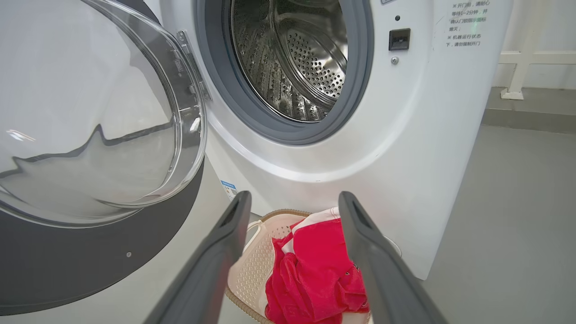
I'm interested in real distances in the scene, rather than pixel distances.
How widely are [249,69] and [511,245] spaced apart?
0.77 metres

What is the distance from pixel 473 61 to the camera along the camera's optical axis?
21.9 centimetres

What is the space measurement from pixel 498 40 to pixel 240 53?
479 millimetres

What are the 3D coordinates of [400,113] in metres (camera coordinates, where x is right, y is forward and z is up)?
(0.158, 0.303, 0.068)

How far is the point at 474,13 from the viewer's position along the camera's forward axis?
198mm

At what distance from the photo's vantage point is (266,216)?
0.53 meters

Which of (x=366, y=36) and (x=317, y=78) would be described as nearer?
(x=366, y=36)

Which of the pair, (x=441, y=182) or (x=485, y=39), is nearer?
(x=485, y=39)

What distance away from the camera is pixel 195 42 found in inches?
17.89

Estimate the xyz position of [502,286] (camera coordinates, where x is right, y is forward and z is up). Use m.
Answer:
(0.448, 0.428, -0.256)

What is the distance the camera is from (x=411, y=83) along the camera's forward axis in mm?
275

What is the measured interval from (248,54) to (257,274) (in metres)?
0.55

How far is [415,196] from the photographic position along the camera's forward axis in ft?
1.15

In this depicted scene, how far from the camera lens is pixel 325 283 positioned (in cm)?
39.4

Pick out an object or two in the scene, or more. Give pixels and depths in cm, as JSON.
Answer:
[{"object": "clothes", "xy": [311, 275], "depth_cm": 41.4}]

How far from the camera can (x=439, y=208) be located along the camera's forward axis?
338 millimetres

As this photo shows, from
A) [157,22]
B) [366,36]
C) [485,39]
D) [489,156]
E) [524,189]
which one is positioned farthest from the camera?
[489,156]

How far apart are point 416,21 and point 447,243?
1.730 feet
